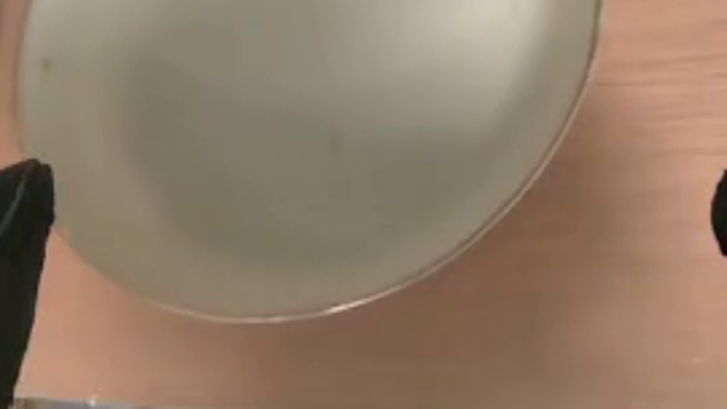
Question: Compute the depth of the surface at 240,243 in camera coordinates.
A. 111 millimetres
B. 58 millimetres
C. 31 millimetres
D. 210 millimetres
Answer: D

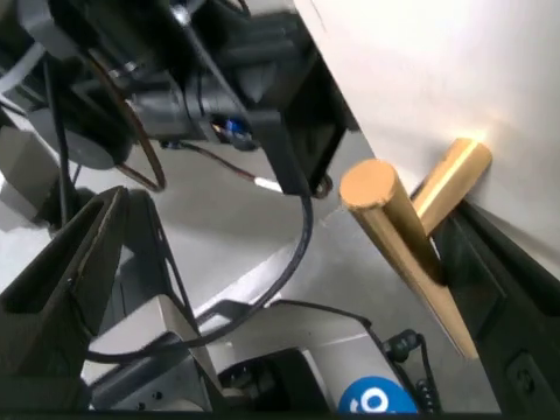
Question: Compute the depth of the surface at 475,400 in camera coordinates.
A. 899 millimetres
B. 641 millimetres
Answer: B

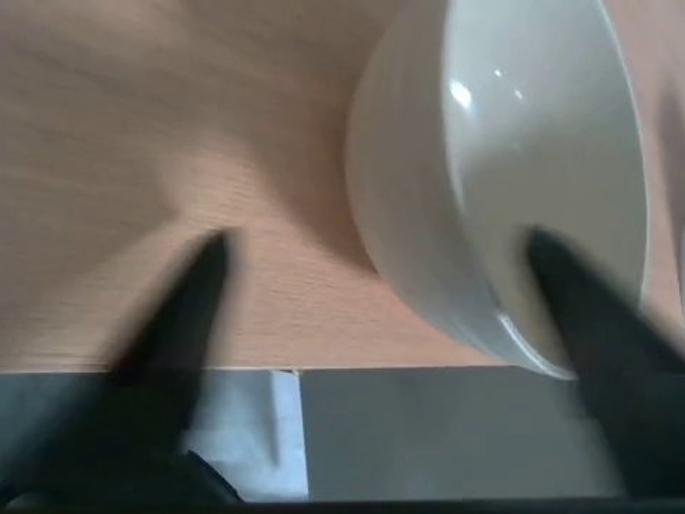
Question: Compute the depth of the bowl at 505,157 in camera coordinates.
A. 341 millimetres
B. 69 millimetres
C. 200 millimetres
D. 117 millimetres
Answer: C

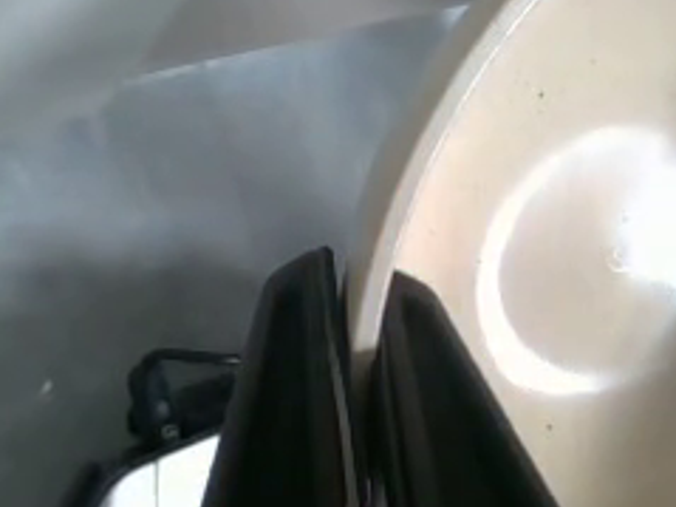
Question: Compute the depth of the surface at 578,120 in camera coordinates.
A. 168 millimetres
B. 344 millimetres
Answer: A

